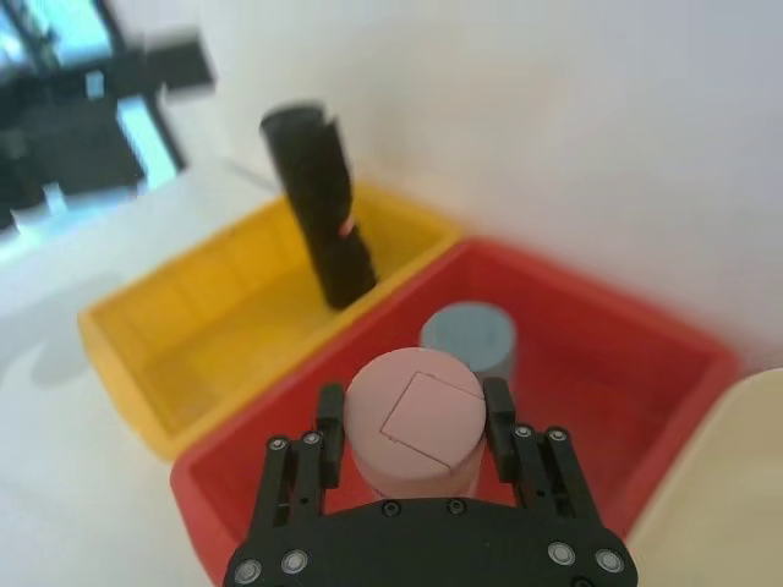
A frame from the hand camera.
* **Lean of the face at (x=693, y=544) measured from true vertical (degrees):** 79
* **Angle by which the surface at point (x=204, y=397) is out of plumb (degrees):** 90
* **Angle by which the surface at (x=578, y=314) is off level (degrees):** 87
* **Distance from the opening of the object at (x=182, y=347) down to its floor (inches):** 2.7
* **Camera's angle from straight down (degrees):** 48
